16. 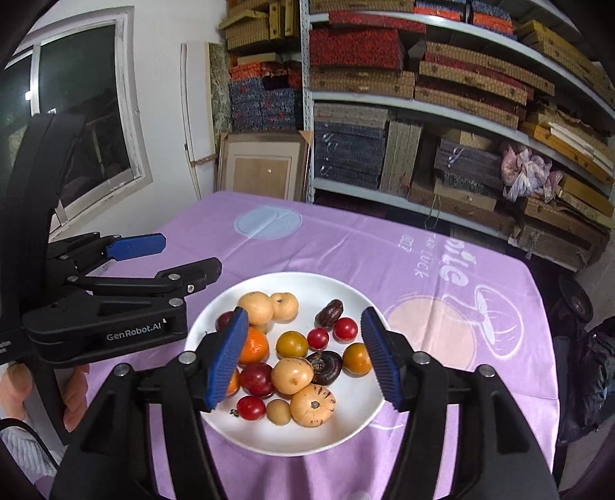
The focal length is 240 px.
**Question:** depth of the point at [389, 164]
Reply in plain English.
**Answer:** It's roughly 1120 mm from the lens.

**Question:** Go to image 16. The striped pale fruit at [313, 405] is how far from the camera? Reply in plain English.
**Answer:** That's 202 mm.

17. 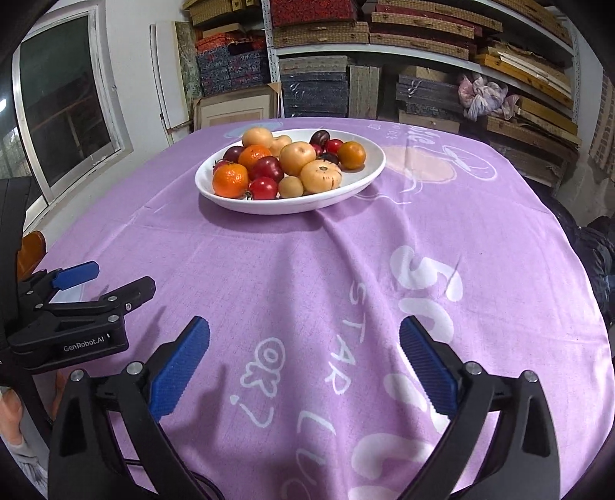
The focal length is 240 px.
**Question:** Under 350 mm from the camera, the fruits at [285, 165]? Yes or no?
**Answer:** yes

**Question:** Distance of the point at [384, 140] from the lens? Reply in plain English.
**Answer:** That's 436 mm.

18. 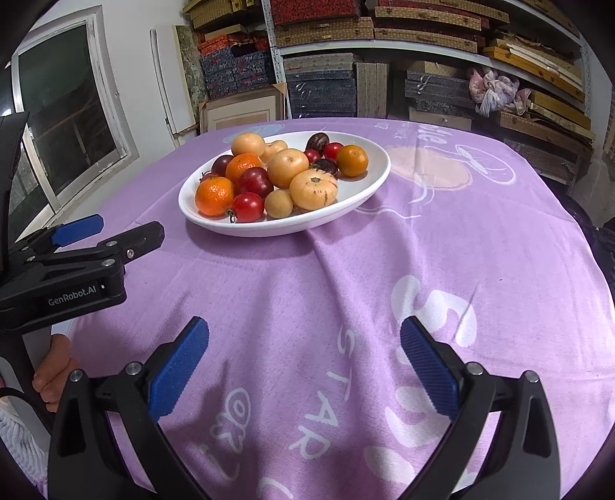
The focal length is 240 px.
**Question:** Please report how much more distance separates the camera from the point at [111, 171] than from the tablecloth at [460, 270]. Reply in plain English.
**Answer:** 793 mm, approximately.

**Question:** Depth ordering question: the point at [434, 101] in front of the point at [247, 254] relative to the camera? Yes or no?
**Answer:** no

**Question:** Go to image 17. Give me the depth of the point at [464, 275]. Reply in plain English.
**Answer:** I'd estimate 180 mm.

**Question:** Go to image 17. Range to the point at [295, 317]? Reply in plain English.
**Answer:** The depth is 168 mm.

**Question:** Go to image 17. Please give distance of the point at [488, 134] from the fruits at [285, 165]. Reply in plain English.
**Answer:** Straight line: 1318 mm.

